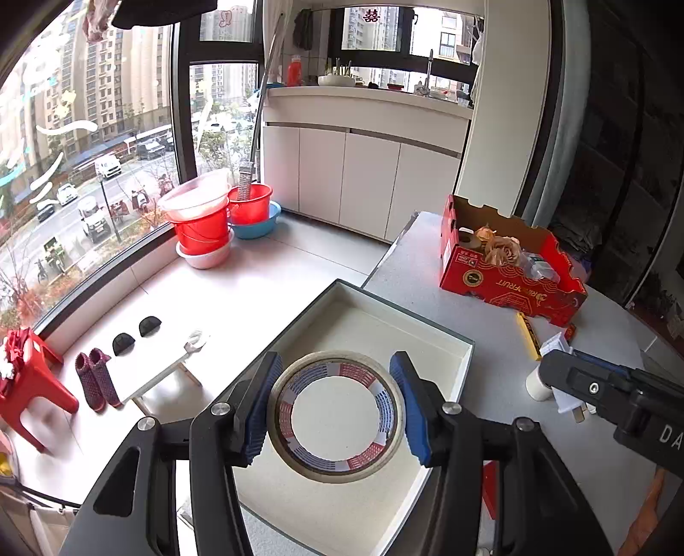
Question: What's the depth of the shallow white tray at (431, 338) in this frame? Reply in plain English.
Answer: The estimated depth of the shallow white tray at (431, 338) from the camera is 325 mm.

Question: How far is pixel (288, 146) from where the picture was taken? Reply in plain English.
Answer: In this image, the depth of pixel (288, 146) is roughly 1332 mm.

Question: the depth at pixel (174, 243)? Reply in plain English.
Answer: The distance from the camera to pixel (174, 243) is 1257 mm.

Question: i need the depth for pixel (372, 133)
Reply in plain English.
Answer: The camera is separated from pixel (372, 133) by 1085 mm.

Question: Report the depth difference of pixel (241, 228) with respect to pixel (320, 486). Reply in plain English.
Answer: The depth gap between pixel (320, 486) and the farther pixel (241, 228) is 1193 mm.

Question: Say which is more distant from the camera: pixel (472, 403) or pixel (313, 66). Reply in plain English.
Answer: Of pixel (472, 403) and pixel (313, 66), the more distant from the viewpoint is pixel (313, 66).

